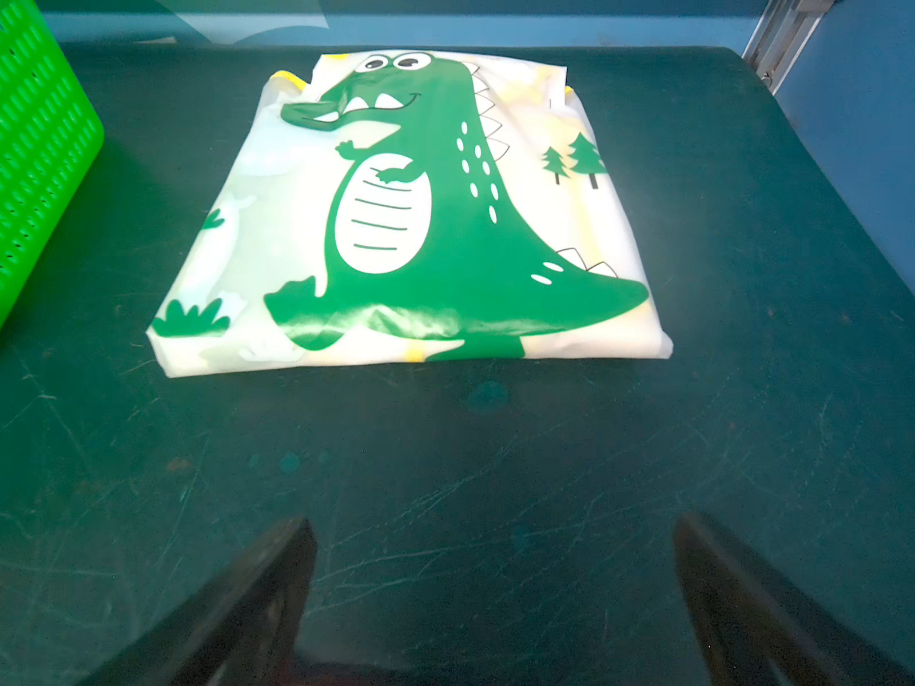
[request] Quick check: fingertips to the bright green perforated plastic basket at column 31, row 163, along the approach axis, how far? (Unit: centimetres) Leave out the unit.
[reply] 16.3
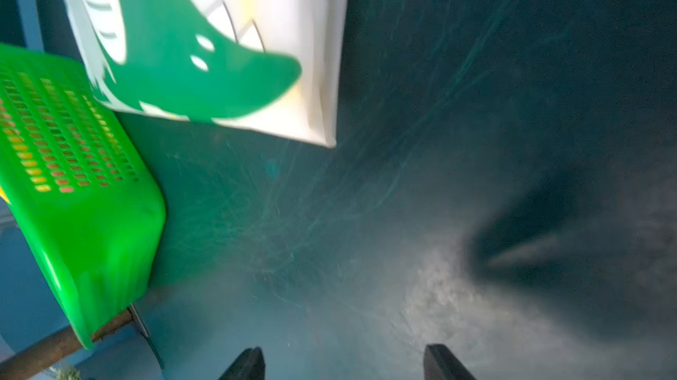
[request] Quick check: fingertips to the bright green perforated plastic basket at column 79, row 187, along the approach axis, how far? (Unit: centimetres) Leave out the unit.
[reply] 13.6
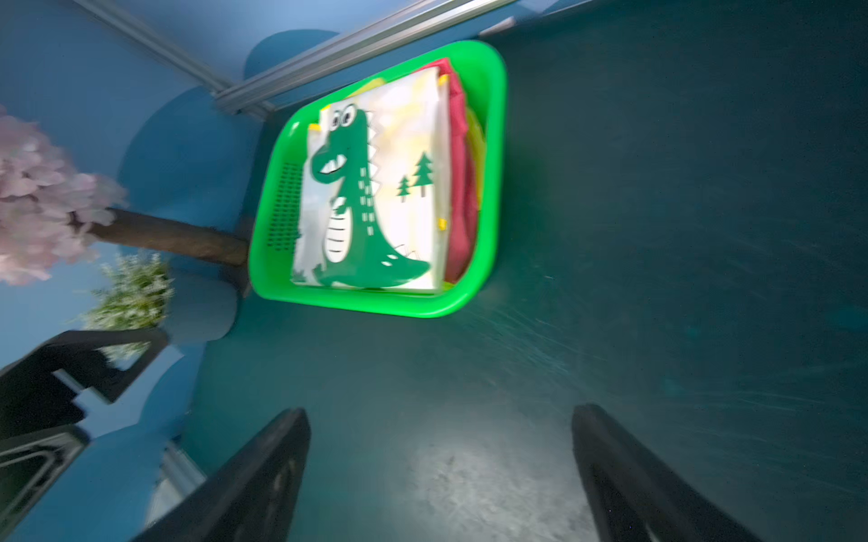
[request] Quick check: fingertips to the bright green perforated plastic basket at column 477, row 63, along the approach axis, how far? (Unit: centimetres) Leave out the unit.
[reply] 30.1
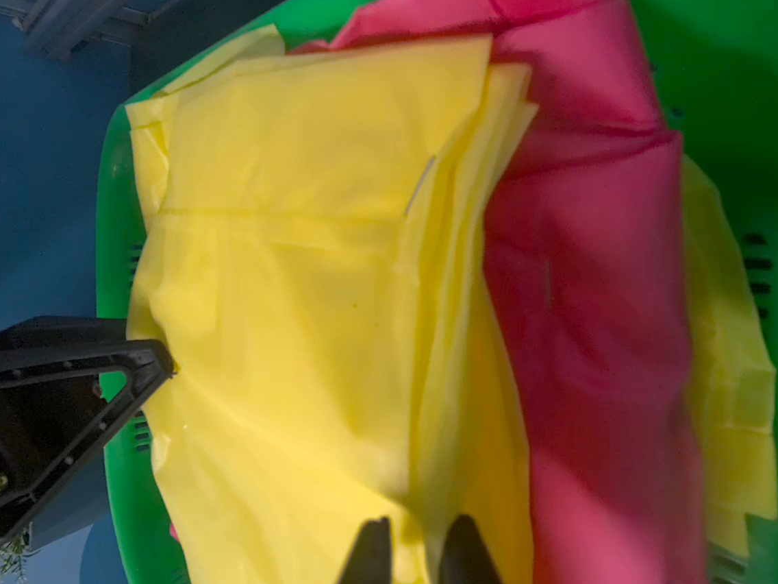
[request] Quick check: fingertips to the yellow sheet at column 335, row 412, along the approach axis, how far? (Unit: centimetres) Leave out the unit.
[reply] 1.8
